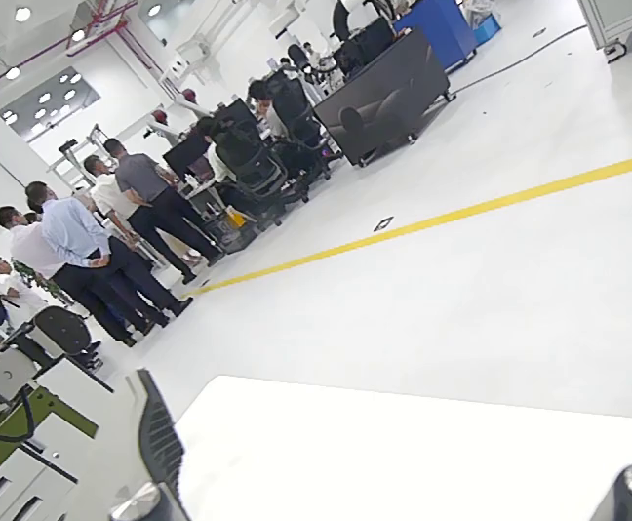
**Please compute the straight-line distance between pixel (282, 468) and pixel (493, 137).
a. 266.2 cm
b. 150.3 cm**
a.

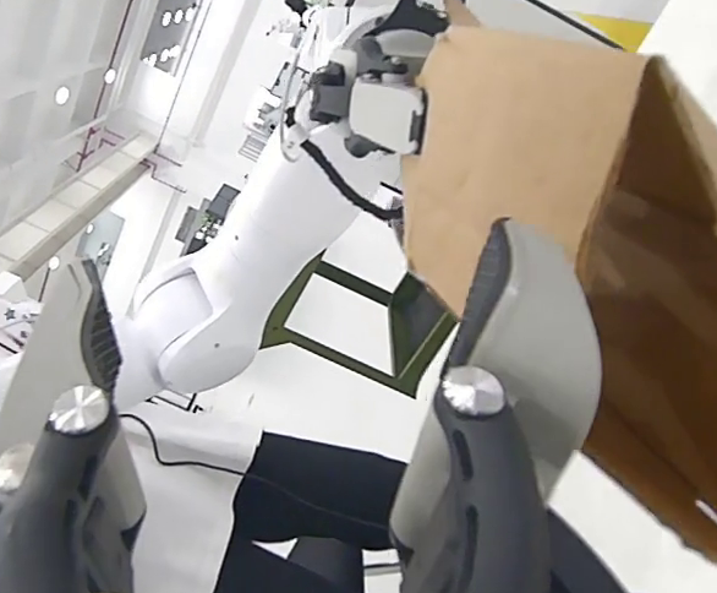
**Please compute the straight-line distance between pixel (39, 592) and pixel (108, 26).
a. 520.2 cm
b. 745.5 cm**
b.

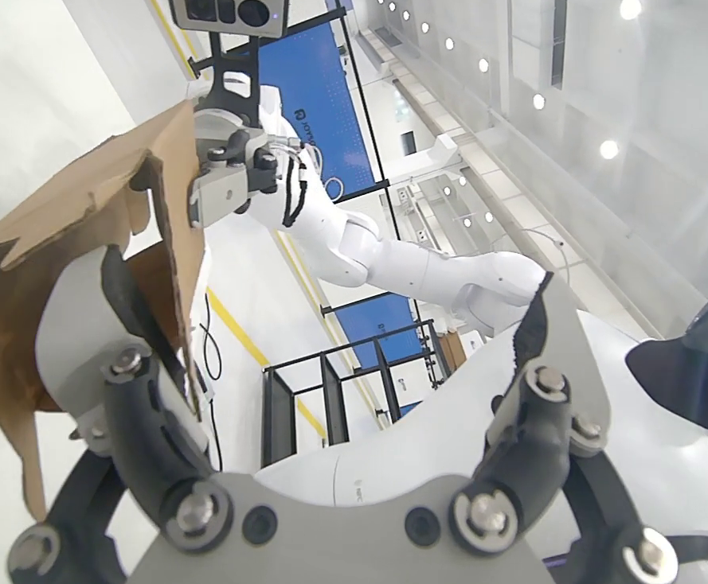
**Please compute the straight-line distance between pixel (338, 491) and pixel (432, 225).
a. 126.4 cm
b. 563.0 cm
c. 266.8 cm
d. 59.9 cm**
b.

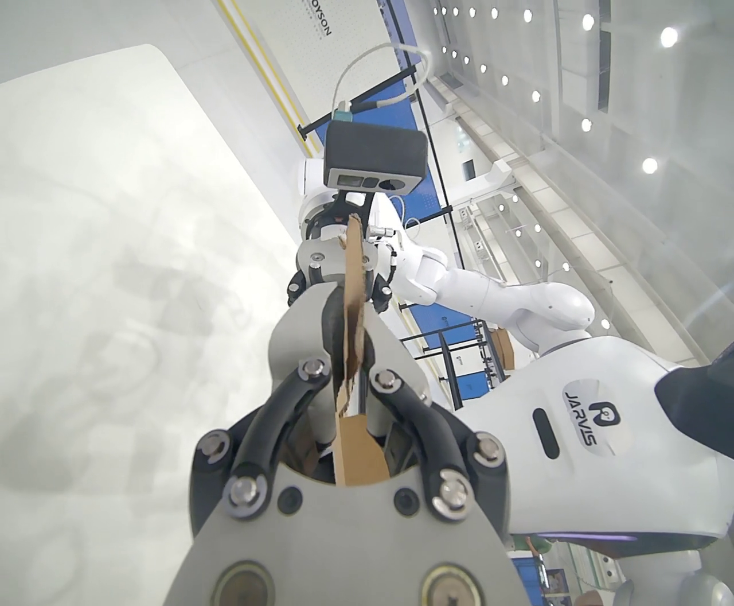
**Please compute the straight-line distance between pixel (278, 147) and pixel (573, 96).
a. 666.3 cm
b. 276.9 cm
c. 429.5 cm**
c.

